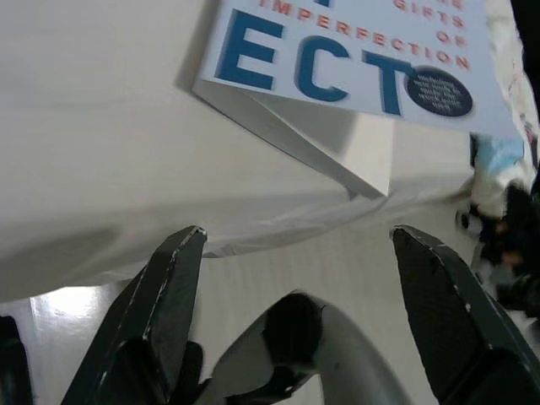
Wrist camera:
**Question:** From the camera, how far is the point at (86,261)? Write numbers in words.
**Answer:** One hundred forty-five millimetres.

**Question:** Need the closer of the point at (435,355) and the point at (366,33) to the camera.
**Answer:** The point at (435,355).

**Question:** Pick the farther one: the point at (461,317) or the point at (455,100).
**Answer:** The point at (455,100).

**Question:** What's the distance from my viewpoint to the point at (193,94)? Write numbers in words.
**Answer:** One hundred fifty millimetres.

